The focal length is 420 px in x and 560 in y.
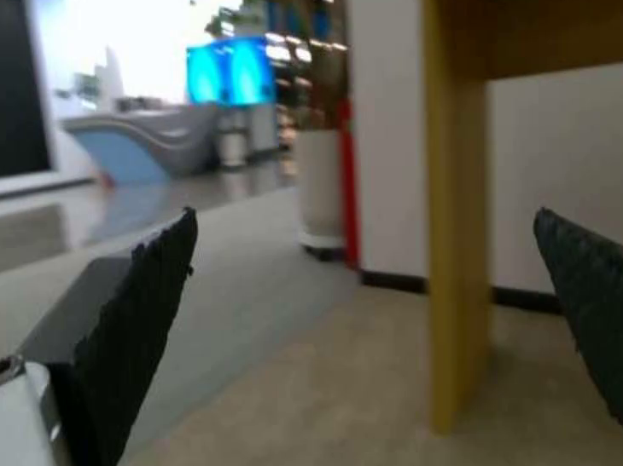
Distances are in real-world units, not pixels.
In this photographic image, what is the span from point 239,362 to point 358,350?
35.2cm

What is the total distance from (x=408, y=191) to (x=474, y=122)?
627 mm

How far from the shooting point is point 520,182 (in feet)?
4.13

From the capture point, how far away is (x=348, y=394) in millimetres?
998

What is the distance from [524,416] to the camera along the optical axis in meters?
0.83

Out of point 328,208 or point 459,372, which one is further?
point 328,208

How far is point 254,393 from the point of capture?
3.487 feet

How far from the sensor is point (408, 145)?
4.819 feet

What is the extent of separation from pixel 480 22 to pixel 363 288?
896 mm

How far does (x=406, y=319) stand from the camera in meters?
1.29

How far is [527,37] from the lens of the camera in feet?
3.07

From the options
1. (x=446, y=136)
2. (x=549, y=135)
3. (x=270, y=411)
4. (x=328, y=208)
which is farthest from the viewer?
(x=328, y=208)

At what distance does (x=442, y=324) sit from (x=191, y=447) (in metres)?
0.58

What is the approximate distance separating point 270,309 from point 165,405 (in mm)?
526

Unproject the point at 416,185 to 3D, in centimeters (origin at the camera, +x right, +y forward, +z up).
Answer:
(38.4, 146.6, 13.1)

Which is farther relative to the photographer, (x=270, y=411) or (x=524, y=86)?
(x=524, y=86)

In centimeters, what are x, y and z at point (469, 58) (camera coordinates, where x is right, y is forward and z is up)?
(33.4, 83.3, 27.6)

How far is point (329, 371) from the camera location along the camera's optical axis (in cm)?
110.3

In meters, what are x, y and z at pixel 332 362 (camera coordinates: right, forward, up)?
(0.060, 1.136, -0.271)

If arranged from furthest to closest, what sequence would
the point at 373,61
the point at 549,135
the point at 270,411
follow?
the point at 373,61
the point at 549,135
the point at 270,411

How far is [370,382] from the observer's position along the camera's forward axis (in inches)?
40.38

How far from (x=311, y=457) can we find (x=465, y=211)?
1.630 ft

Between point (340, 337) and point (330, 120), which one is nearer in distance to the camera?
point (340, 337)
